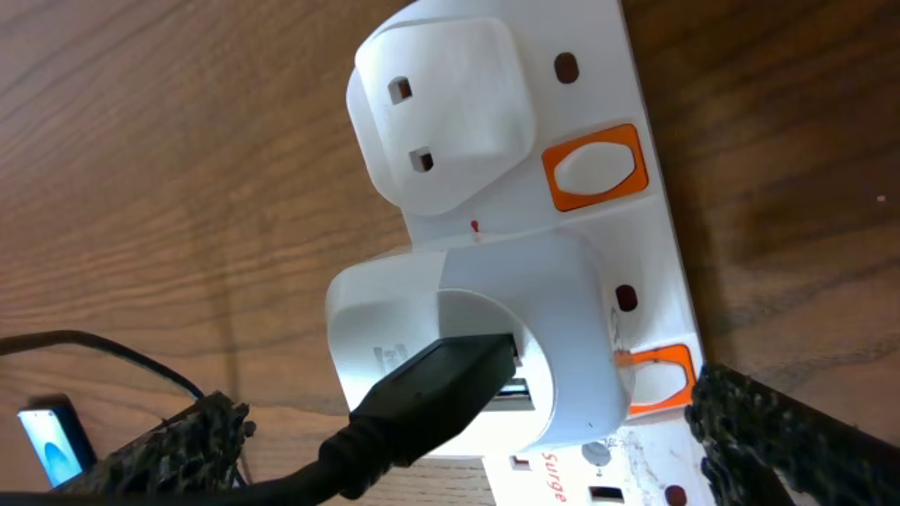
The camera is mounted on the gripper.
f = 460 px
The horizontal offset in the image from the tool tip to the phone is 28.1 centimetres left.
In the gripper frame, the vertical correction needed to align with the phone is 17.4 centimetres down.
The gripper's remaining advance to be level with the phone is 16.7 centimetres.
